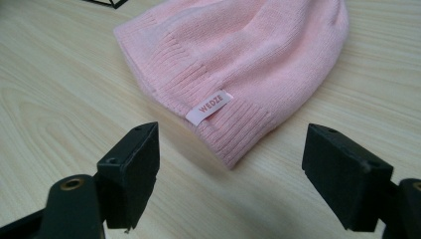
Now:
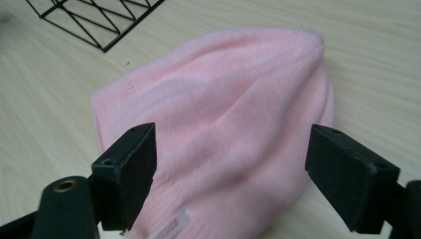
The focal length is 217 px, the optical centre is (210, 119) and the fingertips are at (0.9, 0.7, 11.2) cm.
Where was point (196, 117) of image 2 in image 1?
[223, 25]
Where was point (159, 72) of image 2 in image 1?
[179, 5]
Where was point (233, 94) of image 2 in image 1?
[256, 4]
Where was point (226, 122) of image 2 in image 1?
[253, 27]
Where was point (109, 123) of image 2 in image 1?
[136, 44]
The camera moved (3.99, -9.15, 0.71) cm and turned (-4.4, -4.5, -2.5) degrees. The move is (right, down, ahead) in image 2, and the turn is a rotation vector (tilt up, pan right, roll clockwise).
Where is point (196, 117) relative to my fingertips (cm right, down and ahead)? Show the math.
Match in image 1: (223, 25)
Lens distortion: small
With the camera's turn undone = (223, 25) rotated by (4.4, 4.5, 2.5) degrees = (246, 5)
Disparity in y = 5 − 117 = -112 px
Pixels from centre = 5 − 119 = -114 px
Depth = (focal length × move down − pixels from centre × move ahead) ÷ disparity = (217 × (-9.15) − (-114) × 0.71) ÷ (-112) = (-1985.55 − (-80.94)) ÷ (-112) = -1904.61 ÷ (-112) = 17.0 cm
Right of the camera = (x − centre x) × depth ÷ focal length = (196 − 210) × 17.0 ÷ 217 = -1.1 cm
Down from the camera = (y − centre y) × depth ÷ focal length = (117 − 119) × 17.0 ÷ 217 = -0.2 cm
From the fingertips = (right, down, depth) − fingertips = (-1.1, -0.2, 17.0) − (0.9, 0.7, 11.2) = (-2.0, -0.9, 5.8) cm
Between the fingers? no
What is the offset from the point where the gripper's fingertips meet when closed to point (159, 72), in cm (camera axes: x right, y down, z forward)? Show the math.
Match in image 1: (179, 5)
Lens distortion: small
With the camera's turn undone = (179, 5) rotated by (4.4, 4.5, 2.5) degrees = (201, -17)
Disparity in y = -17 − 72 = -89 px
Pixels from centre = -17 − 119 = -136 px
Depth = (focal length × move down − pixels from centre × move ahead) ÷ disparity = (217 × (-9.15) − (-136) × 0.71) ÷ (-89) = (-1985.55 − (-96.56)) ÷ (-89) = -1888.99 ÷ (-89) = 21.2 cm
Right of the camera = (x − centre x) × depth ÷ focal length = (159 − 210) × 21.2 ÷ 217 = -5.0 cm
Down from the camera = (y − centre y) × depth ÷ focal length = (72 − 119) × 21.2 ÷ 217 = -4.6 cm
From the fingertips = (right, down, depth) − fingertips = (-5.0, -4.6, 21.2) − (0.9, 0.7, 11.2) = (-5.9, -5.3, 10.0) cm
Between the fingers? no
